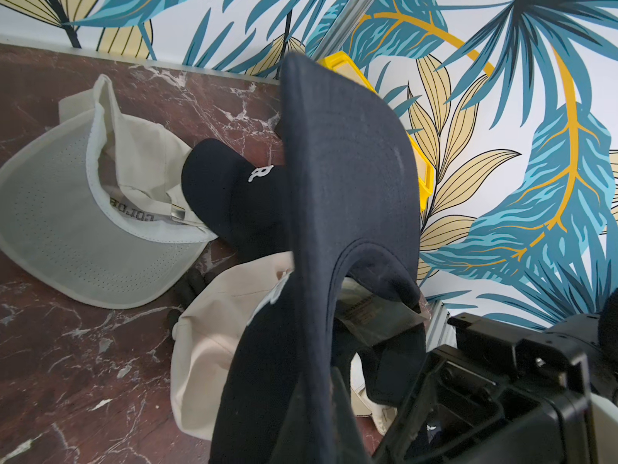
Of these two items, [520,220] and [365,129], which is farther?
[520,220]

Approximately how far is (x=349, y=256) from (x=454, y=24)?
0.680 metres

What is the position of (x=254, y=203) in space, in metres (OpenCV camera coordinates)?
(-0.077, -0.038, 0.377)

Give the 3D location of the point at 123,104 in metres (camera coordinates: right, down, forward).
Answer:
(-0.273, -0.175, 0.393)

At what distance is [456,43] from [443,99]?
105 mm

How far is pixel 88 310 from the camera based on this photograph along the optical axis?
27.4 centimetres

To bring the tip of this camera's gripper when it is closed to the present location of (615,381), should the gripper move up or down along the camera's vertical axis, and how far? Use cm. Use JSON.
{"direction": "down", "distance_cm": 2.8}

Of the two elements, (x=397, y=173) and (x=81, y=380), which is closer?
(x=397, y=173)

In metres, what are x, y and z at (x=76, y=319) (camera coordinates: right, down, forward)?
(-0.229, 0.081, 0.266)

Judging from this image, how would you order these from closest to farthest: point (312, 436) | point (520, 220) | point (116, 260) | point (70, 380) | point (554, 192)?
point (312, 436)
point (70, 380)
point (116, 260)
point (554, 192)
point (520, 220)

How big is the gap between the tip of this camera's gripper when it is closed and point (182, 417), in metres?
0.194

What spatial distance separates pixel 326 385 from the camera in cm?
7.2

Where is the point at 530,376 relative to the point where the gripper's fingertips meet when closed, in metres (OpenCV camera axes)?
(0.102, 0.014, 0.024)

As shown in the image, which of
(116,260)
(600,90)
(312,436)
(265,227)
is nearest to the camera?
(312,436)

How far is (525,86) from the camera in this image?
0.509 metres

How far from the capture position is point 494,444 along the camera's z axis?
0.104m

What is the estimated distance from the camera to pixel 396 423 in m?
0.132

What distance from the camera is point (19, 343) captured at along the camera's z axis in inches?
9.34

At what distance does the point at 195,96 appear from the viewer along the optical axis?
1.604 ft

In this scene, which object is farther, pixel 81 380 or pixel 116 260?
pixel 116 260

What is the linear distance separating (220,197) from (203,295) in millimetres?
160

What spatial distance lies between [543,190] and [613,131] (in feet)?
0.446

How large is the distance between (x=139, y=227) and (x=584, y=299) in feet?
2.815

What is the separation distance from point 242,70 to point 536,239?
780mm

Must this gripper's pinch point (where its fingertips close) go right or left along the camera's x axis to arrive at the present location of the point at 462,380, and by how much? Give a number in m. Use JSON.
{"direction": "right", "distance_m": 0.081}

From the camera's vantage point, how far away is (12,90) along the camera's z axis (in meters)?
0.314

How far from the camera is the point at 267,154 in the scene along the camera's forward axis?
0.546m
